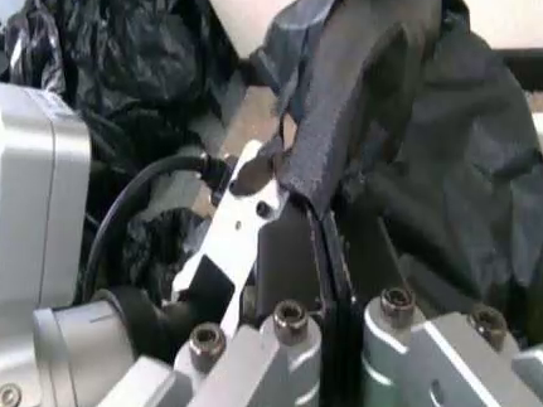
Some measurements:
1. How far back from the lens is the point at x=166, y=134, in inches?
Its depth is about 33.3 inches.
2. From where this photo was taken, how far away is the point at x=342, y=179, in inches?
Looks like 5.0 inches.
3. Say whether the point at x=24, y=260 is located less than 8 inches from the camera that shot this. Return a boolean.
true
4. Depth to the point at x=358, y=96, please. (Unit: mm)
I'd estimate 129 millimetres.
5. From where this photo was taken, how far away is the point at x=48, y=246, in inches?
It's 4.3 inches away.
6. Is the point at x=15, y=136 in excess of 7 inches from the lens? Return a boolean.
false
